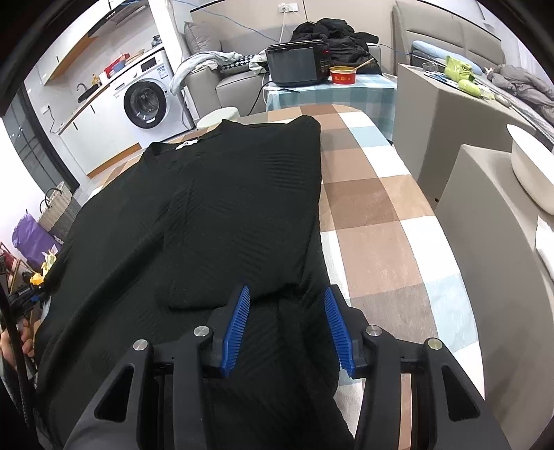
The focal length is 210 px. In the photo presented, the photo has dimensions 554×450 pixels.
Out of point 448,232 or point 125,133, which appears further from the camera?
point 125,133

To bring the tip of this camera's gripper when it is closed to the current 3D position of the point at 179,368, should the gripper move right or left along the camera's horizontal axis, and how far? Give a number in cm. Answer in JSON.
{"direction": "left", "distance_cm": 3.5}

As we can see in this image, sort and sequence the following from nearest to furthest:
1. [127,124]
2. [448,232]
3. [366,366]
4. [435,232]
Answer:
[366,366] < [435,232] < [448,232] < [127,124]

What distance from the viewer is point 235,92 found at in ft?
4.214

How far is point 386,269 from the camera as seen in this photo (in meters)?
0.164

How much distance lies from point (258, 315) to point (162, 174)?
1.020ft

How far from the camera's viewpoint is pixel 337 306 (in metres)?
0.092

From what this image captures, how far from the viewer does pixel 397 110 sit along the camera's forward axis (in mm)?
700

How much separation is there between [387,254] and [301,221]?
8.4 centimetres

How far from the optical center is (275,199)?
0.215 meters

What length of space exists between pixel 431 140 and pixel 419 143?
0.249 ft

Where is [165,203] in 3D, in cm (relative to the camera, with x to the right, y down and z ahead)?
(-16.5, -4.6, 25.5)

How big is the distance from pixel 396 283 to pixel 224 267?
147 millimetres

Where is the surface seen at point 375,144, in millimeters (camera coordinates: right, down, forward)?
(134, -137, 272)

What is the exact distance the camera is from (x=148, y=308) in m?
0.168

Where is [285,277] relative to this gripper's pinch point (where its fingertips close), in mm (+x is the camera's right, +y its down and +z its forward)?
(-1, -5, 33)

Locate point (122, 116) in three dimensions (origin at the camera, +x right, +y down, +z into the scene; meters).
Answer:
(-1.601, -1.188, 1.353)

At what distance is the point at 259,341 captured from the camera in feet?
0.445

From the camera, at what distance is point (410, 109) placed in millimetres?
561

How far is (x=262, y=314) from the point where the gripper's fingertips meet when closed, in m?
0.035

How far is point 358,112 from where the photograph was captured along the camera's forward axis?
14.01 inches

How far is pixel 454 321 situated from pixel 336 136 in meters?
0.297

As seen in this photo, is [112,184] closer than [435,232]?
No

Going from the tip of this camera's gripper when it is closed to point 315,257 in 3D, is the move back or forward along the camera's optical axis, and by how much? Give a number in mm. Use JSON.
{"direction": "forward", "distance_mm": 44}

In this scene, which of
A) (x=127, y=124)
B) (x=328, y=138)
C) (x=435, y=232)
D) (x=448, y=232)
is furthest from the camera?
(x=127, y=124)

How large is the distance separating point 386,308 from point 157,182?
368mm

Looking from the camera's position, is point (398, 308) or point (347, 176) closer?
point (398, 308)
